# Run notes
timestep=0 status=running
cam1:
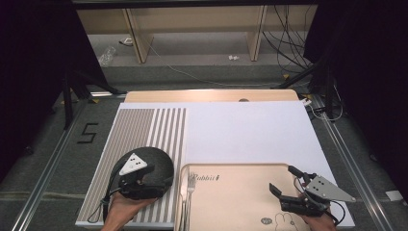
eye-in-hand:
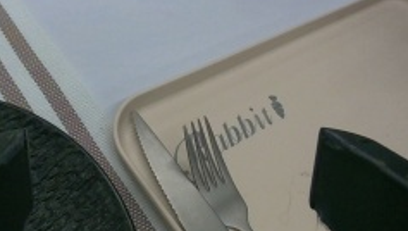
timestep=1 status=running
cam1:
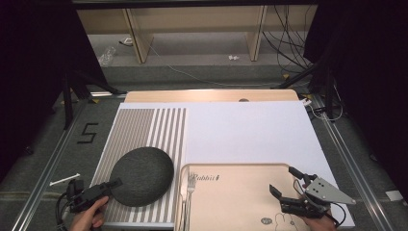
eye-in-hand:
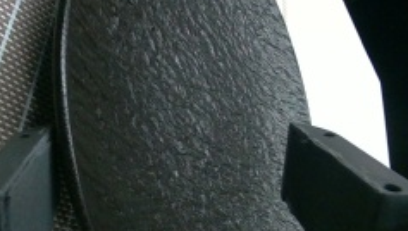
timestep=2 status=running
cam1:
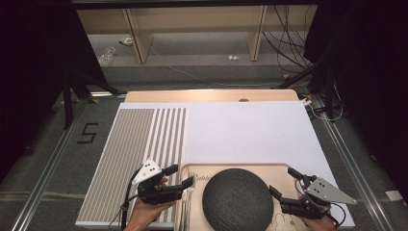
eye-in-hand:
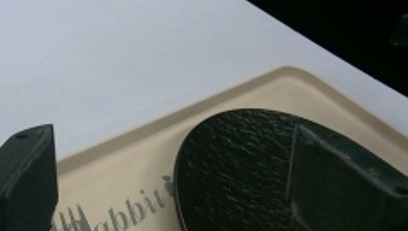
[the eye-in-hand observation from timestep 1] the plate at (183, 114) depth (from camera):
0.159m
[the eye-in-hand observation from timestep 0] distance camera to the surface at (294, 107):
0.286m
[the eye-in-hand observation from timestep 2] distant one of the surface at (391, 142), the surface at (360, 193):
the surface at (391, 142)
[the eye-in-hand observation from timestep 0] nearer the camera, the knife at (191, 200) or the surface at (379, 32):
the knife at (191, 200)
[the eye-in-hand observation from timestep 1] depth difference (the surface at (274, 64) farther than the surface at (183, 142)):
0.090m
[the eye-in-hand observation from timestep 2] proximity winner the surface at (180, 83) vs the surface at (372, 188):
the surface at (372, 188)
